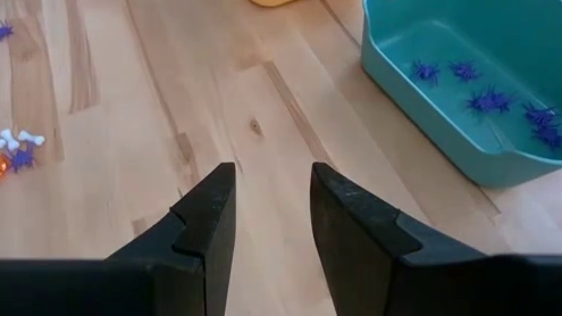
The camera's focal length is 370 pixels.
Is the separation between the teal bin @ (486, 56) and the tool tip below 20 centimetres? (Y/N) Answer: N
